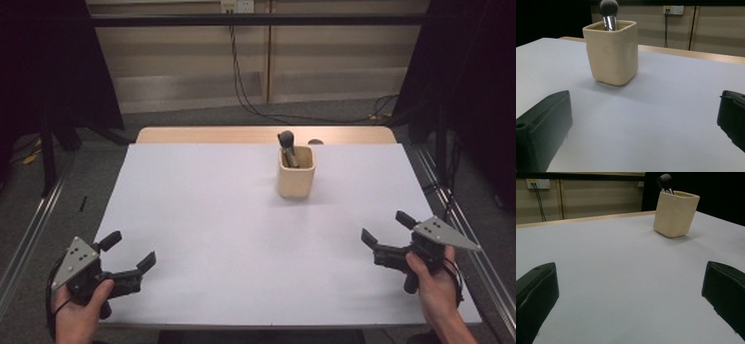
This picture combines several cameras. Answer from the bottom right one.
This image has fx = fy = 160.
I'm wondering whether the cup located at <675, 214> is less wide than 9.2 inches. Yep
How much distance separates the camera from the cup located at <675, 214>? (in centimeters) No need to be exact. 38
